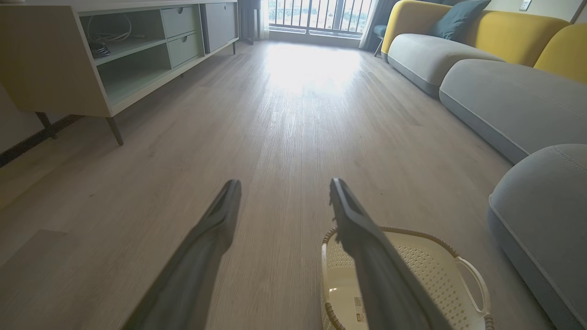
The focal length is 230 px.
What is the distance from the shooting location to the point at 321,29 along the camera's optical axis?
3.342 metres

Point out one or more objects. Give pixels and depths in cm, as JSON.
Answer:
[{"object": "basket", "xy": [426, 261], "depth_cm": 50.8}]

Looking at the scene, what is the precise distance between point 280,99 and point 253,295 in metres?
1.177

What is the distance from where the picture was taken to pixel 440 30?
7.057ft

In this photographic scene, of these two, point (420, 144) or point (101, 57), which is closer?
point (101, 57)

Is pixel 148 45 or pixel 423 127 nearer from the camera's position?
pixel 148 45

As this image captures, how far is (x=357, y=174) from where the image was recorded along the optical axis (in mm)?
892

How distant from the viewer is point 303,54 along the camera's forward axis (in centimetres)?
261.1

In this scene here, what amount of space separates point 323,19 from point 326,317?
375.5 centimetres

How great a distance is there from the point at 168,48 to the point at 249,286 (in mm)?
1225

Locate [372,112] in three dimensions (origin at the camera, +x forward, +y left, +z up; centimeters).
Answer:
(140.3, -51.0, 29.0)

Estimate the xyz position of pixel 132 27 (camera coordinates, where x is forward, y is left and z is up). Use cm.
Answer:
(109.2, 79.6, 65.5)

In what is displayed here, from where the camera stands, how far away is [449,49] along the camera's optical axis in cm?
159.6

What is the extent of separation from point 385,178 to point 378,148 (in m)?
0.217

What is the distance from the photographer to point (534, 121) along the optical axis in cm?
90.1

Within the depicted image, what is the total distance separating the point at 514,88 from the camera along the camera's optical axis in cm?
101.4

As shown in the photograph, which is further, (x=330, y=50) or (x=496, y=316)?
(x=330, y=50)

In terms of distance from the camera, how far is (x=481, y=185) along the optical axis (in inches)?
35.19
